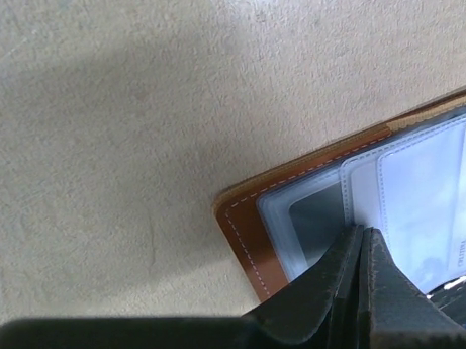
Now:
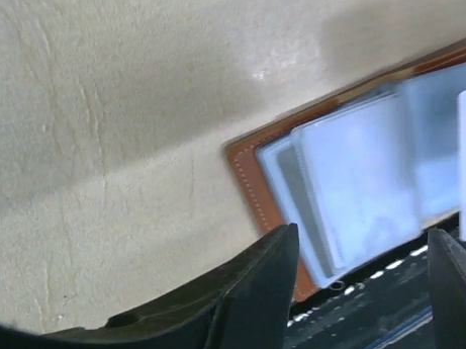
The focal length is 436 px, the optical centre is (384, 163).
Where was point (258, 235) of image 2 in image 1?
[252, 296]
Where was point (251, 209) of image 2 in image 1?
[243, 272]
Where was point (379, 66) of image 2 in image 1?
[453, 75]
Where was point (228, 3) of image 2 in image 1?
out of view
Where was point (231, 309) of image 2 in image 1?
on the gripper
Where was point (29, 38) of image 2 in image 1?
out of view
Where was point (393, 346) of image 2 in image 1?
out of view
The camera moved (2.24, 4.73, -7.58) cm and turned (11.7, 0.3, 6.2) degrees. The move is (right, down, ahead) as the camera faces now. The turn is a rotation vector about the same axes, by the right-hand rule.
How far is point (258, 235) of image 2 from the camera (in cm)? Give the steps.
Match in image 1: (252, 296)
Lens distortion: small
Corrected for the turn = (252, 296) rotated by (-11.7, -0.3, -6.2) degrees = (259, 417)
Parallax in y = 417 - 235 = 182 px
Pixels from centre = 417 - 163 = 254 px
Depth = (focal length × move down - pixels from centre × move ahead) / parallax = (436 × 4.73 - 254 × (-7.58)) / 182 = (2062.28 - (-1925.32)) / 182 = 3987.6 / 182 = 21.9 cm
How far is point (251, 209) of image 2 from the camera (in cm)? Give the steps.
Match in image 1: (243, 272)
Lens distortion: small
Corrected for the turn = (243, 272) rotated by (-11.7, -0.3, -6.2) degrees = (248, 390)
Parallax in y = 390 - 209 = 181 px
Pixels from centre = 390 - 163 = 227 px
Depth = (focal length × move down - pixels from centre × move ahead) / parallax = (436 × 4.73 - 227 × (-7.58)) / 181 = (2062.28 - (-1720.66)) / 181 = 3782.94 / 181 = 20.9 cm
